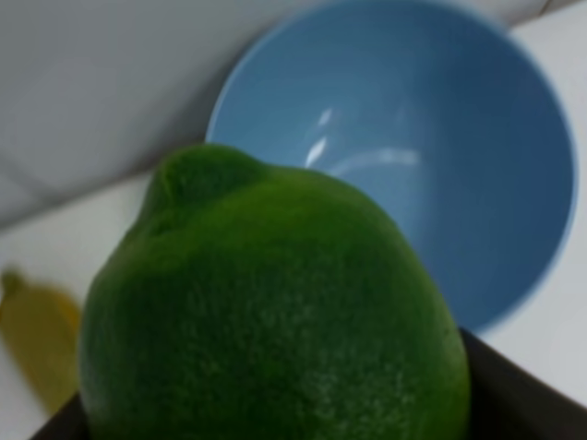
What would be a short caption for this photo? Green fruit held up close near a blue bowl
what is distance between the spot at <164, 86> and the bowl at <441, 182>
Measure in centimetres. Return JSON. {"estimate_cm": 19.3}
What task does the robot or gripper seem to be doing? It seems to be moving a piece of green produce, perhaps to put it in the blue bowl.
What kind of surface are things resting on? A plain white surface
I'd like to know which is nearer the camera: the spot at <173, 77> or the spot at <367, 116>. Return JSON. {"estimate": "spot at <173, 77>"}
